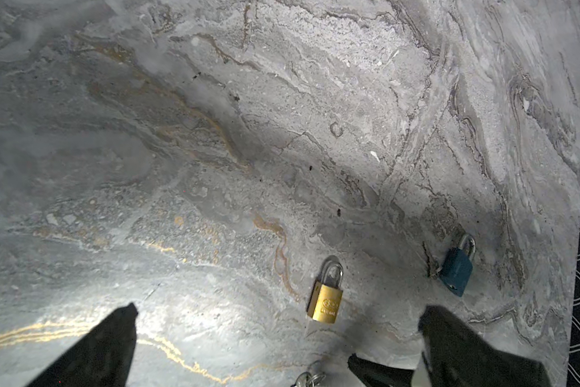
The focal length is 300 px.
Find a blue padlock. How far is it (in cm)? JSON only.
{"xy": [458, 265], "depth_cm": 31.8}
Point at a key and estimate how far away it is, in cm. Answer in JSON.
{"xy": [301, 385], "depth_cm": 22.6}
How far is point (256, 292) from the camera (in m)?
0.206
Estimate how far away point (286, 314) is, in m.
0.219
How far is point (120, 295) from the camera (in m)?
0.162
